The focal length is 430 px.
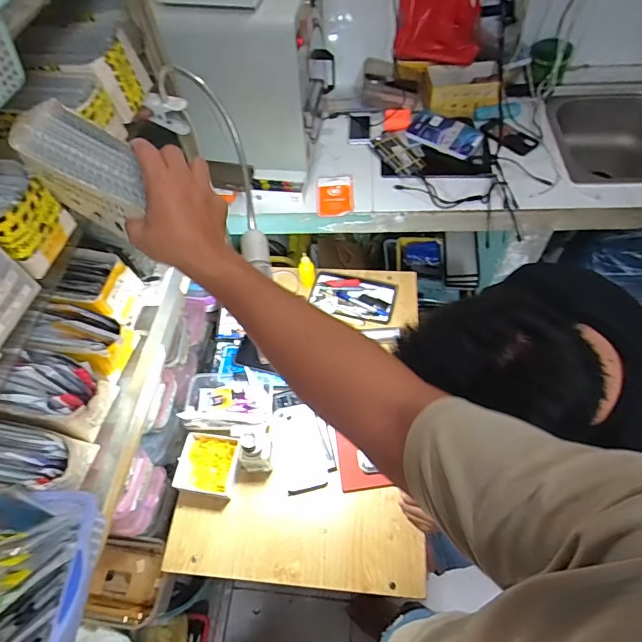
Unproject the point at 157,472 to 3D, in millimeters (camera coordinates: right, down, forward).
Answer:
(-326, 301, 859)

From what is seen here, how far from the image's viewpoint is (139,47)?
2.075 feet

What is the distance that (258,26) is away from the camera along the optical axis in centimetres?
77.5

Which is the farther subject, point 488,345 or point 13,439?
point 13,439

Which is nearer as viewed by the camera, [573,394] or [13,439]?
[573,394]

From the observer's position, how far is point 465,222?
39.30 inches

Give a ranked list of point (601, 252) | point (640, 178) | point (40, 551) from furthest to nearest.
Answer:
point (601, 252) > point (640, 178) > point (40, 551)

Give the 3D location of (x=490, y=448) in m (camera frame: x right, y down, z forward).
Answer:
(0.105, 0.079, 0.268)

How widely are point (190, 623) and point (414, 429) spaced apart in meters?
1.037

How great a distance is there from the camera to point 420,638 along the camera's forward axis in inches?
20.44

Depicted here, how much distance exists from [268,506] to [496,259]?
31.35 inches

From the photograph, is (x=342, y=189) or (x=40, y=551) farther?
(x=342, y=189)

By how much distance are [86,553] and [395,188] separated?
89.3 cm

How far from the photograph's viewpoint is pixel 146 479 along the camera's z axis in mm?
822

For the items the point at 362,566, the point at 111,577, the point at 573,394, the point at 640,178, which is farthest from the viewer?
the point at 640,178

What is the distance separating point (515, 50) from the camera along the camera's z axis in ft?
3.303

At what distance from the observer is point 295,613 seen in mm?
1245

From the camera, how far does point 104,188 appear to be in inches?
17.66

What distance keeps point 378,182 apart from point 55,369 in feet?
2.565

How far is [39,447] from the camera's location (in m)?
0.532

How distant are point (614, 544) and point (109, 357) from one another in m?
0.622

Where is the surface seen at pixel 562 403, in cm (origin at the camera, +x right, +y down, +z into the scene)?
(22.3, 7.6, 39.8)

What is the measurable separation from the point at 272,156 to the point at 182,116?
27.8 centimetres
